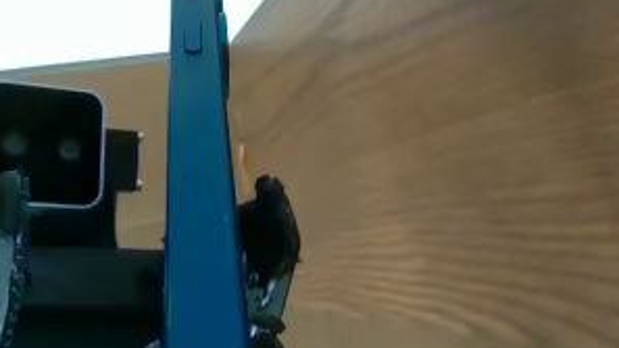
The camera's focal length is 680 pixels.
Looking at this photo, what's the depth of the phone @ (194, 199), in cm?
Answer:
It's 8.2 centimetres away.
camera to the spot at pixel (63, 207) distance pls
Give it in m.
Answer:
Estimated at 0.214 metres.
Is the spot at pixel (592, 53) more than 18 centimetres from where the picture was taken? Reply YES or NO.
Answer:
YES
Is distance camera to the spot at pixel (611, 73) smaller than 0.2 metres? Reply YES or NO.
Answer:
NO
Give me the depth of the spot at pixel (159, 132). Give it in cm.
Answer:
88.3 centimetres or so.
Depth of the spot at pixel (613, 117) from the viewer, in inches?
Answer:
13.9 inches.
